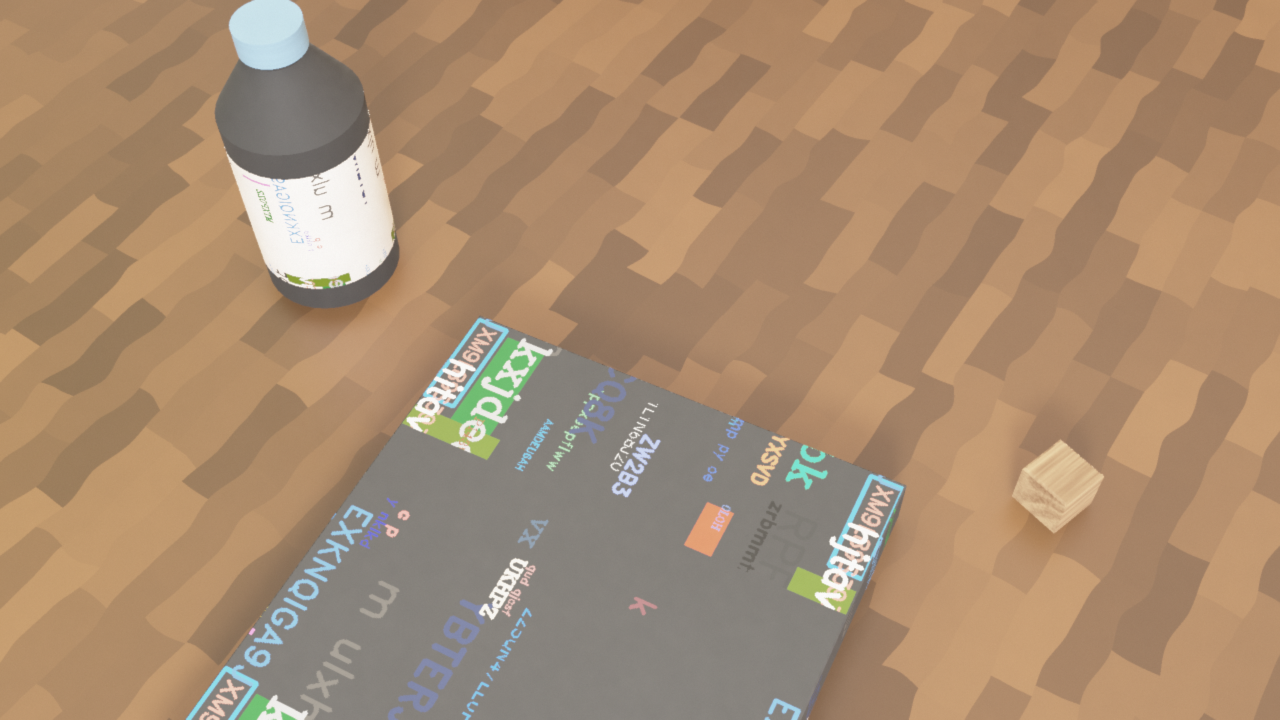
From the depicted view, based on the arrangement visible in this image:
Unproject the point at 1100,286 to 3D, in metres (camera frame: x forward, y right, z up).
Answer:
(0.668, 0.223, 0.036)

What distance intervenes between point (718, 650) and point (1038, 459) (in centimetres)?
16.3

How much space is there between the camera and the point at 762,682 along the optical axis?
51.8 cm

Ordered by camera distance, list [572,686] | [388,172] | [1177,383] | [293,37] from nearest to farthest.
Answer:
[572,686] < [293,37] < [1177,383] < [388,172]

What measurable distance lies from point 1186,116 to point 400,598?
0.489m

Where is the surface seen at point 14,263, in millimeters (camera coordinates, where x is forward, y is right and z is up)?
(686, -312, 48)

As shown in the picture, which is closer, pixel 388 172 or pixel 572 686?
pixel 572 686

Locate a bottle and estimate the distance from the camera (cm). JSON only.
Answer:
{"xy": [305, 161], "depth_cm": 58.9}

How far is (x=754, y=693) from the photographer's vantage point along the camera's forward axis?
516mm

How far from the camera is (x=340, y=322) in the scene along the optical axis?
66.0 centimetres

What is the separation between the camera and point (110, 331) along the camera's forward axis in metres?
0.659

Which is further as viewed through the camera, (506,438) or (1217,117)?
(1217,117)

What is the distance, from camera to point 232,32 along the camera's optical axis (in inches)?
22.16

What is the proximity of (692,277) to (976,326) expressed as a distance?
0.138 m

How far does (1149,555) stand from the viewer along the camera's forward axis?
57.9 cm

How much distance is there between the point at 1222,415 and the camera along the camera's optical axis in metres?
0.621

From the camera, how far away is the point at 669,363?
2.109 ft

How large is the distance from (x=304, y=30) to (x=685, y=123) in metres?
0.236
